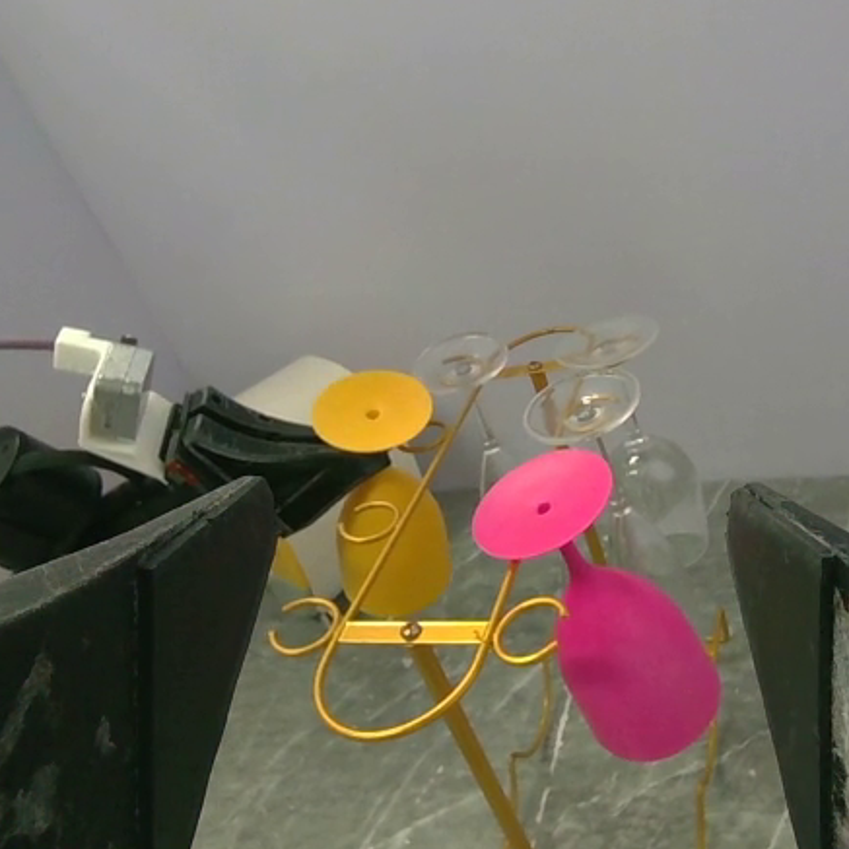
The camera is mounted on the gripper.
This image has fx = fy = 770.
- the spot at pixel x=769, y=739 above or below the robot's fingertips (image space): below
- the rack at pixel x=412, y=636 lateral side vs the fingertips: left
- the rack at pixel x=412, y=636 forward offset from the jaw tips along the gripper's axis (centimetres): 5.3
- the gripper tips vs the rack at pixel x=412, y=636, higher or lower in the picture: higher
